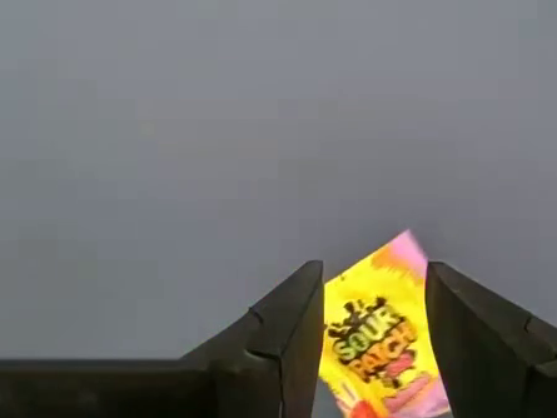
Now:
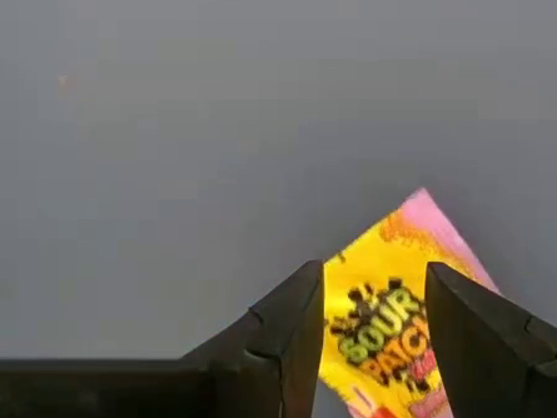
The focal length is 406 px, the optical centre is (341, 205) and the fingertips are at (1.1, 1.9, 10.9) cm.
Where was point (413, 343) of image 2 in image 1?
[390, 348]
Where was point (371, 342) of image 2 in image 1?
[358, 345]
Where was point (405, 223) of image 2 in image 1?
[392, 256]
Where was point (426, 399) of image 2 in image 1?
[397, 394]
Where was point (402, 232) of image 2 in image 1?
[389, 262]
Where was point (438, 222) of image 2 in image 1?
[419, 257]
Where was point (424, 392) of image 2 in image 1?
[398, 388]
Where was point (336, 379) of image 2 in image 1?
[329, 375]
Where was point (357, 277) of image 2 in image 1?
[352, 294]
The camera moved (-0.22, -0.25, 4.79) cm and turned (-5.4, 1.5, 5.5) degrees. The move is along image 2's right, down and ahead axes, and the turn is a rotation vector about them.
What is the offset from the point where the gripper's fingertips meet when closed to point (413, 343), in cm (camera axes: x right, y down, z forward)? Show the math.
Same point in image 1: (390, 348)
Lens distortion: small
Without the rotation = (390, 348) rotated by (5.4, -1.5, -5.5) degrees = (389, 301)
Disparity in y = 301 - 343 = -42 px
Pixels from centre = 301 - 205 = 96 px
Depth = (focal length × move down - pixels from centre × move ahead) / disparity = (406 × (-0.25) - 96 × 4.79) / (-42) = (-101.5 - 459.84) / (-42) = -561.34 / (-42) = 13.4 cm
Right of the camera = (x - centre x) × depth / focal length = (413 - 341) × 13.4 / 406 = 2.4 cm
Down from the camera = (y - centre y) × depth / focal length = (343 - 205) × 13.4 / 406 = 4.6 cm
Offset = (right, down, depth) - fingertips = (2.4, 4.6, 13.4) - (1.1, 1.9, 10.9) = (1.3, 2.7, 2.5) cm
If I closed now, would that point be between the fingertips? no
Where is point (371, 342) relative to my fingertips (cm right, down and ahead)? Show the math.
Same point in image 1: (358, 345)
Lens distortion: small
Without the rotation = (358, 345) rotated by (5.4, -1.5, -5.5) degrees = (358, 302)
Disparity in y = 302 - 342 = -40 px
Pixels from centre = 302 - 205 = 97 px
Depth = (focal length × move down - pixels from centre × move ahead) / disparity = (406 × (-0.25) - 97 × 4.79) / (-40) = (-101.5 - 464.63) / (-40) = -566.13 / (-40) = 14.2 cm
Right of the camera = (x - centre x) × depth / focal length = (371 - 341) × 14.2 / 406 = 1.0 cm
Down from the camera = (y - centre y) × depth / focal length = (342 - 205) × 14.2 / 406 = 4.8 cm
Offset = (right, down, depth) - fingertips = (1.0, 4.8, 14.2) - (1.1, 1.9, 10.9) = (-0.1, 2.9, 3.3) cm
If I closed now, would that point be between the fingertips? no
